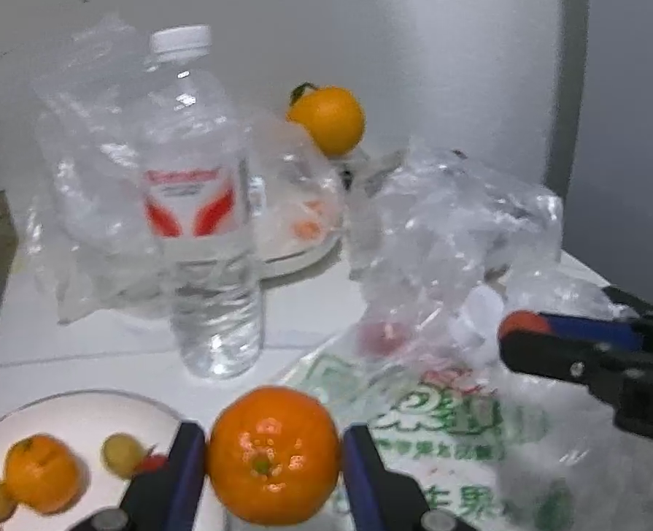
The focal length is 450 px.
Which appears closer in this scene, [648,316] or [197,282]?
[648,316]

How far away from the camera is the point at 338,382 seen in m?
0.274

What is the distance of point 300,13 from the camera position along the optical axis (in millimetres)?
548

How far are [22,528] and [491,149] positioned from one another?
0.870m

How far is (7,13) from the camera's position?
37.9 centimetres

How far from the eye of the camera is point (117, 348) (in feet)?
1.064

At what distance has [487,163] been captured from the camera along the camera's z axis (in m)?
0.805

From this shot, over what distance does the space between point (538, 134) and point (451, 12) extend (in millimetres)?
332

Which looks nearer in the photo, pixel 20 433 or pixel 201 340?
pixel 20 433

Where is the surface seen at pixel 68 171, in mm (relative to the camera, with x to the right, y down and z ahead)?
(-198, -80, 303)

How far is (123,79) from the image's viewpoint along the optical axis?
35.4 cm

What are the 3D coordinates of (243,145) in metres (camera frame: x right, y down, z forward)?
(-0.046, -0.070, 0.249)

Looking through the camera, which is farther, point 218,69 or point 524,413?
point 218,69

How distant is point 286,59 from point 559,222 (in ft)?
1.430

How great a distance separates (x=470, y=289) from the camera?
297 millimetres

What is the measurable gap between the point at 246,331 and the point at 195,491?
8.22 inches

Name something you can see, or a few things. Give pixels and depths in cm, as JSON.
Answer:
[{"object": "mandarin", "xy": [276, 466], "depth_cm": 10.3}, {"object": "plate", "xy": [70, 421], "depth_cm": 22.7}]

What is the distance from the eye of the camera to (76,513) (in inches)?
7.43
